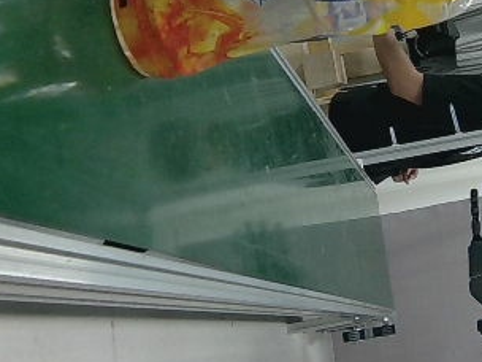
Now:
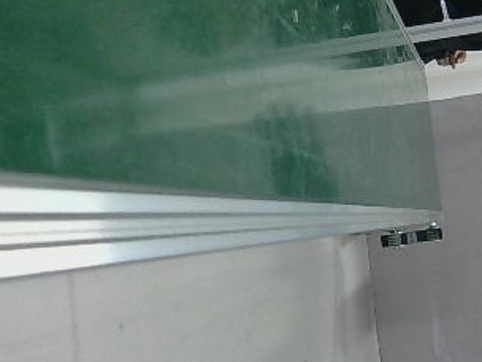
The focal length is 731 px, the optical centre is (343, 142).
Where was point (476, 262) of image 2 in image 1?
[429, 357]
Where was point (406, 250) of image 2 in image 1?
[365, 345]
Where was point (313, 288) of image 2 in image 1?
out of view
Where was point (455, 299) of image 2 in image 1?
out of view
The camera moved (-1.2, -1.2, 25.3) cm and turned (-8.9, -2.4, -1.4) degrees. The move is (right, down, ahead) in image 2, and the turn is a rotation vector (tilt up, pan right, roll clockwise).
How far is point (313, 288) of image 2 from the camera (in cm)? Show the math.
Same point in image 1: out of view, so can't triangulate
Depth: about 115.2 cm
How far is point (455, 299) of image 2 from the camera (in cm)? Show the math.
Same point in image 1: out of view, so can't triangulate
Depth: about 155.6 cm
